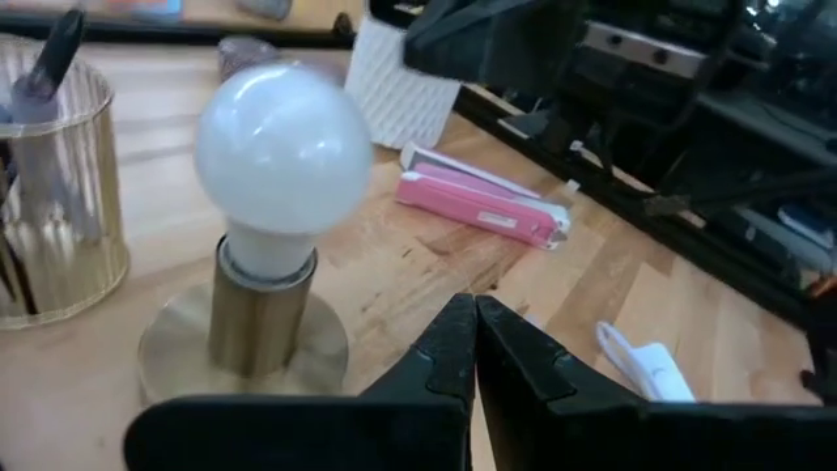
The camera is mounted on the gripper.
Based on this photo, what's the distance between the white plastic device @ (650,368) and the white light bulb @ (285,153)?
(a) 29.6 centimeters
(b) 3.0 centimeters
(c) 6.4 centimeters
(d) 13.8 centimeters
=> (a)
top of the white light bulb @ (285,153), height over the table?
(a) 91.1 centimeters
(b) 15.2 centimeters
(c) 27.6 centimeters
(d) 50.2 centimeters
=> (b)
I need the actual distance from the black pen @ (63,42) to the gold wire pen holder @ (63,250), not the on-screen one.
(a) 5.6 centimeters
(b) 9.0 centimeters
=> (b)
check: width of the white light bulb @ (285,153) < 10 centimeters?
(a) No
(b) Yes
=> (b)
